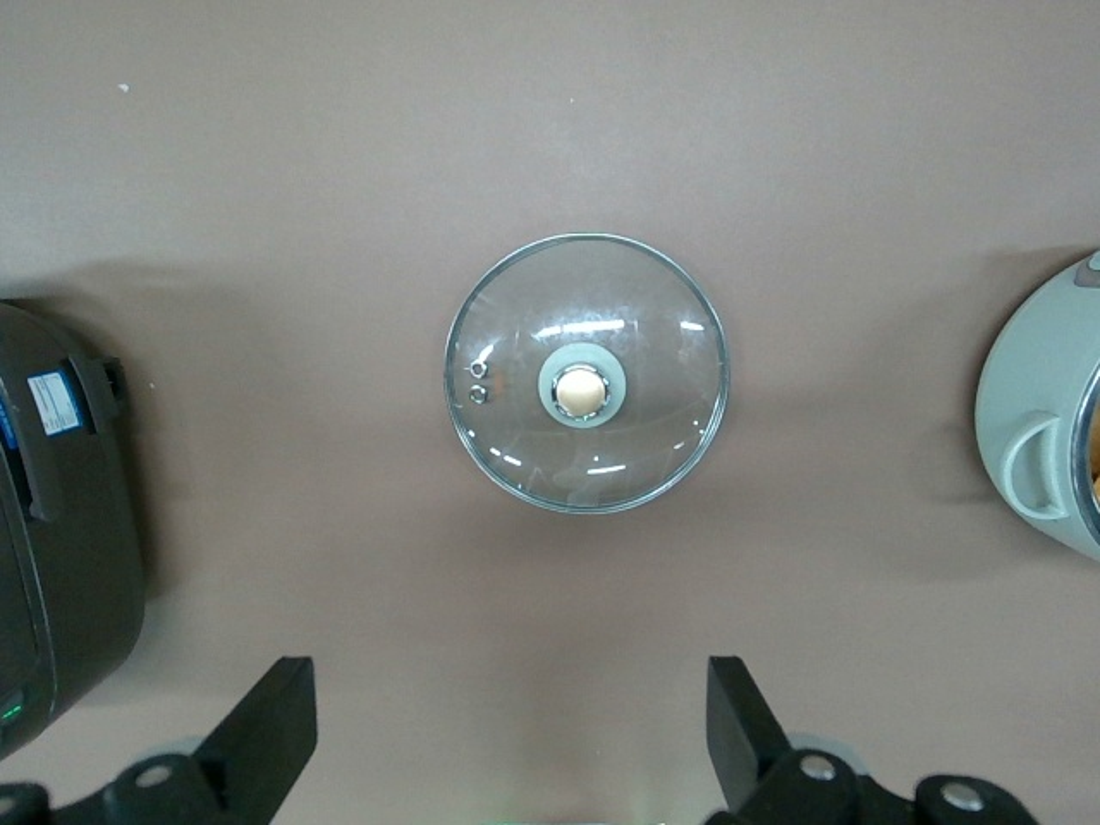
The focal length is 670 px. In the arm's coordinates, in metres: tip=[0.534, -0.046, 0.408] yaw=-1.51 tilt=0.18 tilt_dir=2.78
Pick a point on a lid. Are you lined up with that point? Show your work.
Lid: at (586, 370)
Where the gripper would land: (576, 379)
Error right in the picture ≈ 0.007 m
Error up in the picture ≈ 0.007 m
Picture right, in the arm's axes = (cos(yaw), sin(yaw)) = (cos(-1.51), sin(-1.51)) = (0.061, -0.998)
Picture up, in the arm's axes = (-sin(yaw), cos(yaw)) = (0.998, 0.061)
Move = error right · picture right + error up · picture up = 0.007 · (0.061, -0.998) + 0.007 · (0.998, 0.061) = (0.007, -0.007) m
Target = tip + move = (0.534, -0.046) + (0.007, -0.007) = (0.541, -0.053) m
Length of the move = √(0.007² + (-0.007)²) = 0.010 m
Lined up (within 0.02 m)? 0.010 < 0.02, so yes
